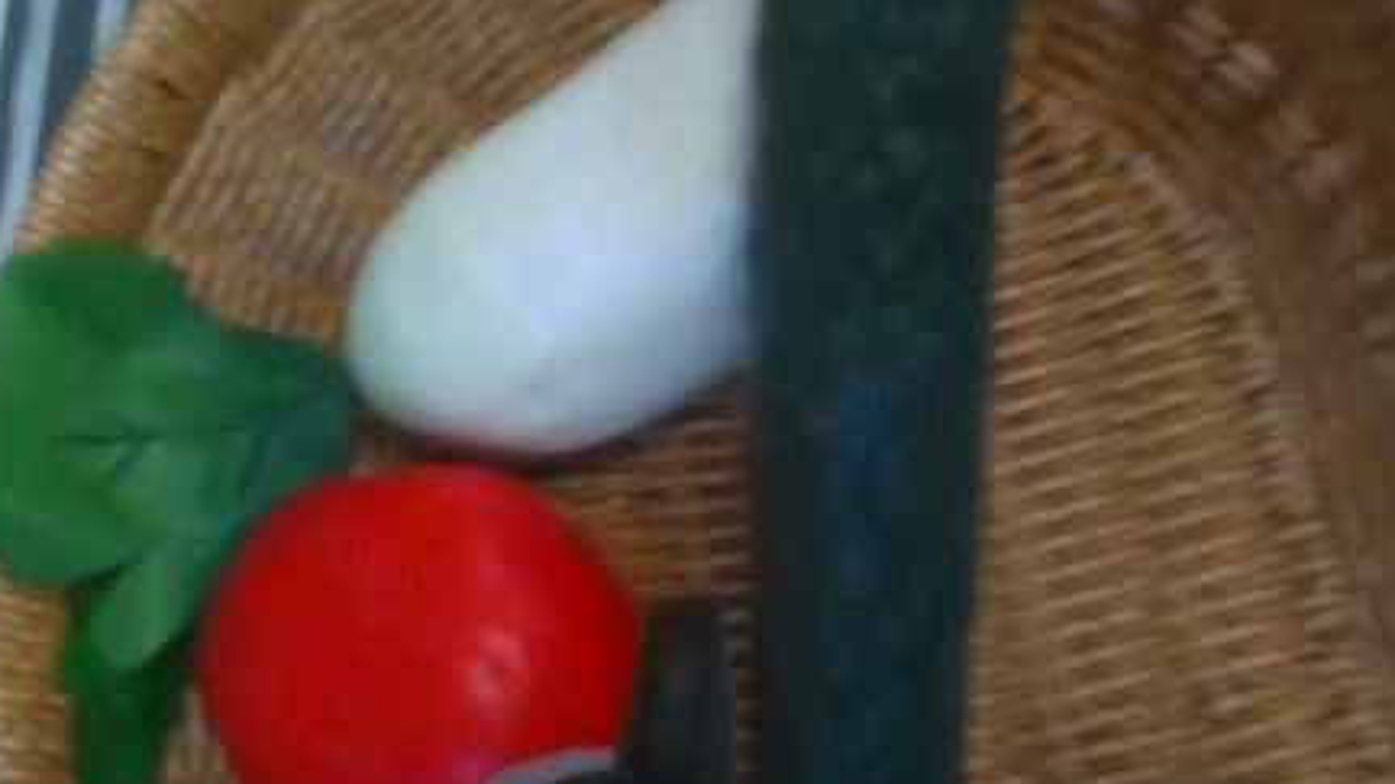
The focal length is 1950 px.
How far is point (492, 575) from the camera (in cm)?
30.7
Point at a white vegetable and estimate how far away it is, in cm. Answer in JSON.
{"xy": [579, 246], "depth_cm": 31.5}
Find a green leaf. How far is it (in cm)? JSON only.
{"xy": [50, 421], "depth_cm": 31.9}
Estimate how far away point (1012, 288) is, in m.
0.352
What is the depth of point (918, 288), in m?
0.267
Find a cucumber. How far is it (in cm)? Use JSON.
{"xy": [886, 275], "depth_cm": 26.6}
